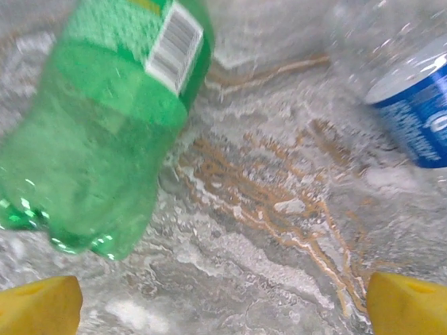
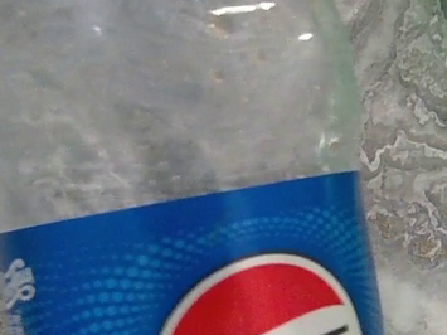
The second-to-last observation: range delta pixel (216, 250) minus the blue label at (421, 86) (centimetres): 3.6
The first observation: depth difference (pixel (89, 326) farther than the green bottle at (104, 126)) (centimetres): 4.4
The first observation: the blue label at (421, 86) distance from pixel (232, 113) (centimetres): 8.7
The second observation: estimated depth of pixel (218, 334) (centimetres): 6.2
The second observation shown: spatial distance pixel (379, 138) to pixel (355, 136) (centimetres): 0.7
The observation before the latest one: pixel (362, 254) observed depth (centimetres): 16.8
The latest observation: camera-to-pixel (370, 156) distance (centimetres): 11.3
